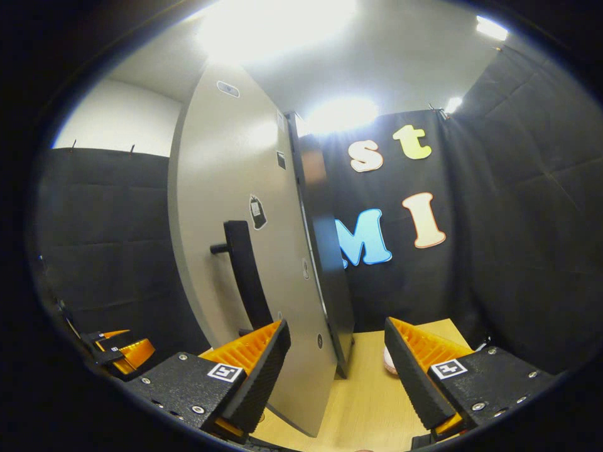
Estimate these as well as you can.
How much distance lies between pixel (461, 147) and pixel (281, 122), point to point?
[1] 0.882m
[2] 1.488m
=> [1]
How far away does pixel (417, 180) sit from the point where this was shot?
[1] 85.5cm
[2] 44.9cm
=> [1]
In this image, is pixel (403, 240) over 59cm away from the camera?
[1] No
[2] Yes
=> [2]
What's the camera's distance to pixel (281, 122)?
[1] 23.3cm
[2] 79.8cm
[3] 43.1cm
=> [3]
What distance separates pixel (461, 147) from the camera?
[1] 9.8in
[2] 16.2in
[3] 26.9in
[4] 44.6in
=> [3]
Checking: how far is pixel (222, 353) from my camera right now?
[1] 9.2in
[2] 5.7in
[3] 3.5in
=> [3]
